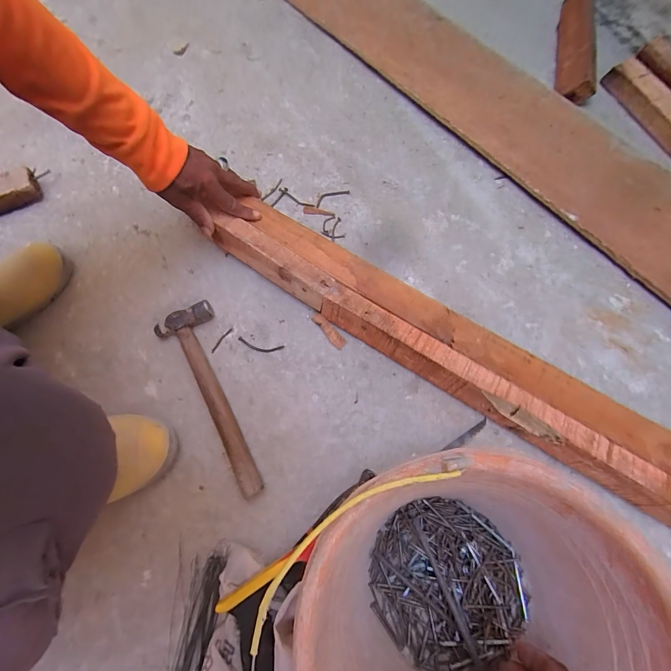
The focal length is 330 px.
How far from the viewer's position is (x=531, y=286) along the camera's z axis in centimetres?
53.4

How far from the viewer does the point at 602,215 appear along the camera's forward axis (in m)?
0.54

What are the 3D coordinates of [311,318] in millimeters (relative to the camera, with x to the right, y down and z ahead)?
(-38, -26, 514)

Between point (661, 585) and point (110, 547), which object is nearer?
point (661, 585)

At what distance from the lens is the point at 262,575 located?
1.242ft

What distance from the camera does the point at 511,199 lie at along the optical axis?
1.860ft

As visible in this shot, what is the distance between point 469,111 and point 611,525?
0.64m

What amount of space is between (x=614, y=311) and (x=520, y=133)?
33.7cm

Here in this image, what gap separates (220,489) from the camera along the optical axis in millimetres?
459

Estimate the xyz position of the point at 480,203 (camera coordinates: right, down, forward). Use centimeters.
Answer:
(24.4, -22.4, 57.0)

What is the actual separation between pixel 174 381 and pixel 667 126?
3.039 ft

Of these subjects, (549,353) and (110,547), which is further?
(549,353)

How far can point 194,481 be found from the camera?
46.0 cm

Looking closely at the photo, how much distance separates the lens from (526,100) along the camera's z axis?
1.924 feet

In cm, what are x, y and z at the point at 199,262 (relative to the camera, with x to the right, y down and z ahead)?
(-22.7, -12.1, 54.7)

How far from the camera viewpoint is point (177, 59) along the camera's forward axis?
2.192 ft

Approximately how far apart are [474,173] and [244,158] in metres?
0.41

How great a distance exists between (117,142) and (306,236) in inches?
9.97

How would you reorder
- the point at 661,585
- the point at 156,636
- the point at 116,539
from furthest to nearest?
the point at 116,539
the point at 156,636
the point at 661,585

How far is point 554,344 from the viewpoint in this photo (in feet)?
1.67

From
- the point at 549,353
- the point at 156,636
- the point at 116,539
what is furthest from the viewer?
the point at 549,353

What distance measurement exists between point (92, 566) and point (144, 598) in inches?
3.13

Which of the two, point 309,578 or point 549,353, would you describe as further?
point 549,353
